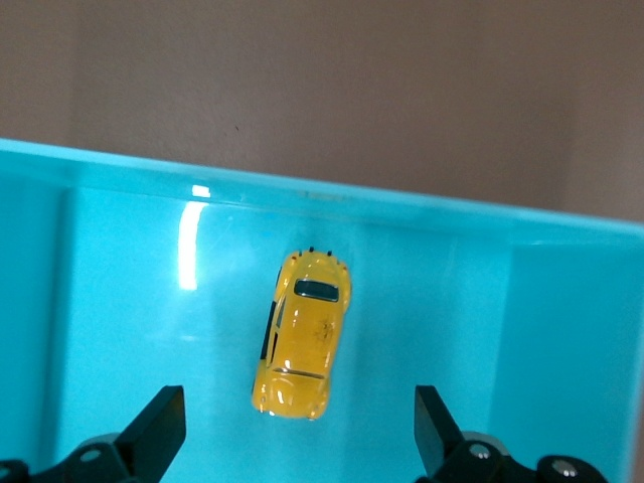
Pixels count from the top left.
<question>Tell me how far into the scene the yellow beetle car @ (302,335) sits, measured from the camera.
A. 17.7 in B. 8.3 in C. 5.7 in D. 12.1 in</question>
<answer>B.</answer>
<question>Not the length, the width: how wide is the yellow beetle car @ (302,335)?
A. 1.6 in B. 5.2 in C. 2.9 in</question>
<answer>A.</answer>
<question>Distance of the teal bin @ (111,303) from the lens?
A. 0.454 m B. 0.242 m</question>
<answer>B.</answer>
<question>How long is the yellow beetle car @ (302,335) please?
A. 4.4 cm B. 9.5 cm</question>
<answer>B.</answer>
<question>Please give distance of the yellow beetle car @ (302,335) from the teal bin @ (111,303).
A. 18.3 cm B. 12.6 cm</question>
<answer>B.</answer>
